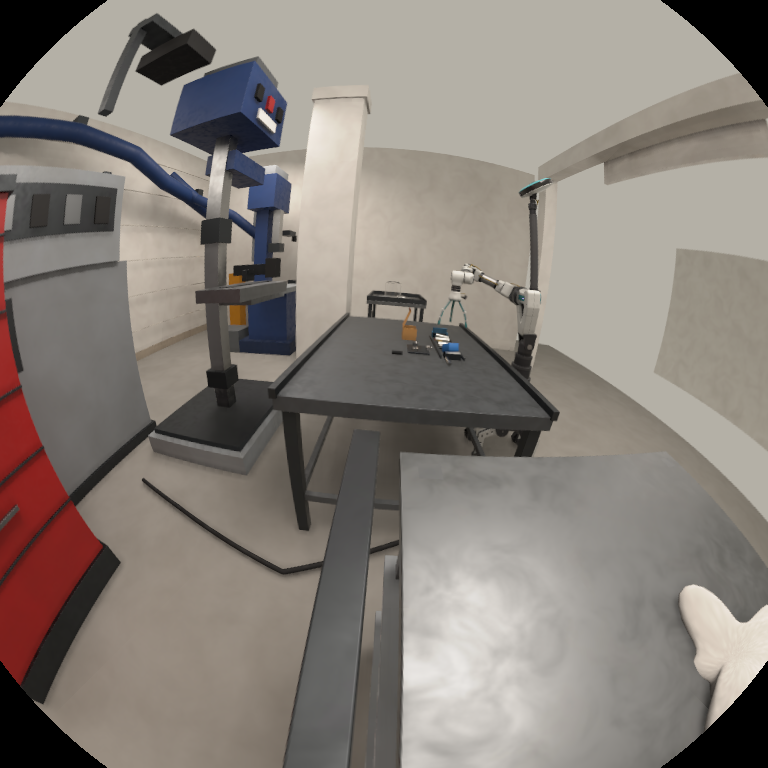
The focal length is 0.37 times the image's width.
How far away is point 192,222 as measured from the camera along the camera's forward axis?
3815 millimetres

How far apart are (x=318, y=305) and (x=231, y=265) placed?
3.205m

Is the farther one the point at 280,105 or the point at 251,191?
the point at 251,191

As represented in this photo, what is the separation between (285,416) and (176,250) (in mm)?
4800

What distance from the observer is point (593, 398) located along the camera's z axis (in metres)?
3.186

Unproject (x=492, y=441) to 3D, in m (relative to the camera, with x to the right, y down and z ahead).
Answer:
(0.874, 0.463, 2.154)

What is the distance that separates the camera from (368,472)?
248 millimetres

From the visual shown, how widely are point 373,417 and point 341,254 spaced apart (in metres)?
2.251

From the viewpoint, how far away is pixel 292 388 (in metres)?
1.007

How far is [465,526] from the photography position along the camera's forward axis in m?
0.273

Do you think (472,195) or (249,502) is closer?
(249,502)

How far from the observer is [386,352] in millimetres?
1516

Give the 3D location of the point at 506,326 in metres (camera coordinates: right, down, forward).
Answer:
(2.291, -1.075, 4.927)

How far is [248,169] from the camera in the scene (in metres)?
1.469

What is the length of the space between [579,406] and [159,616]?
4.077 metres

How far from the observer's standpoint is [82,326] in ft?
3.304

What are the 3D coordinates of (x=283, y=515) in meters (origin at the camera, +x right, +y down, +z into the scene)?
(-0.529, 0.692, 1.328)

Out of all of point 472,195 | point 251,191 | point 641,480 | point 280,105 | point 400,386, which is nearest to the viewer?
point 641,480

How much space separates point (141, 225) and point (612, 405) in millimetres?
7098

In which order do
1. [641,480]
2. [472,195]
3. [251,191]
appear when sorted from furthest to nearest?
[472,195] > [251,191] > [641,480]

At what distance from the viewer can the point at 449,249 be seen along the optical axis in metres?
4.455

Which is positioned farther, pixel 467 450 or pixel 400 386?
pixel 467 450

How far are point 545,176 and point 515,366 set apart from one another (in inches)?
137.78
